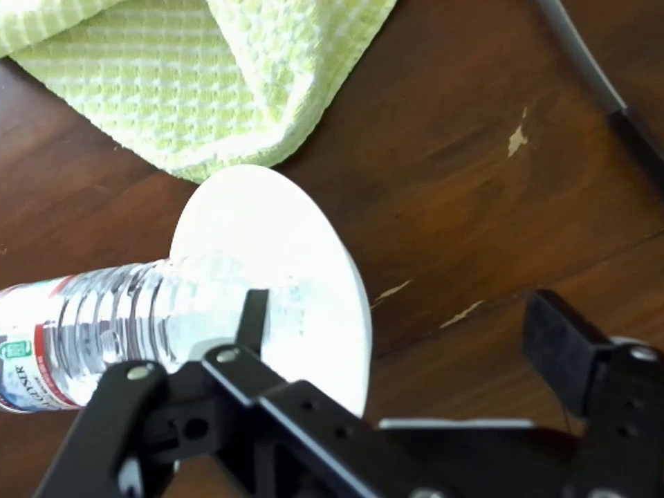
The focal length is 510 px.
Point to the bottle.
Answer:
(37, 346)

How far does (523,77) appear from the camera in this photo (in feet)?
0.820

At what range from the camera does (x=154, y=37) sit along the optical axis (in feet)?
0.860

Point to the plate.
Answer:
(265, 214)

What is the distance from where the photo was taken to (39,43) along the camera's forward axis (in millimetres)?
265

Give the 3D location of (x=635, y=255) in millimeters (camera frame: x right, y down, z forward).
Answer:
(142, 3, 247)

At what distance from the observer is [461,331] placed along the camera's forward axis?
0.259 m

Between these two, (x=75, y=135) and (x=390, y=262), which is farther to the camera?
(x=75, y=135)

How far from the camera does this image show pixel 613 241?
0.248 meters

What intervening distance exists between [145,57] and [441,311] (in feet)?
0.666

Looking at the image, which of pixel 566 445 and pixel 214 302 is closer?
pixel 566 445

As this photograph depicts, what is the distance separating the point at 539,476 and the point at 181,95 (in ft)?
0.789

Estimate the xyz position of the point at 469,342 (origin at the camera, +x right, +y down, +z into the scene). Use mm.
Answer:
(69, 47, 259)

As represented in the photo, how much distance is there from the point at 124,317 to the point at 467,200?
0.170 m

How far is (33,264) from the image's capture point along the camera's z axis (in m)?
0.291

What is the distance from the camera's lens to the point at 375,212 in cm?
26.2

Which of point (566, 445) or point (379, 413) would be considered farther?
point (379, 413)

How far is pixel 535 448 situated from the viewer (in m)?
0.092

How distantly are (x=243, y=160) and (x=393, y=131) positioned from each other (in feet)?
0.252
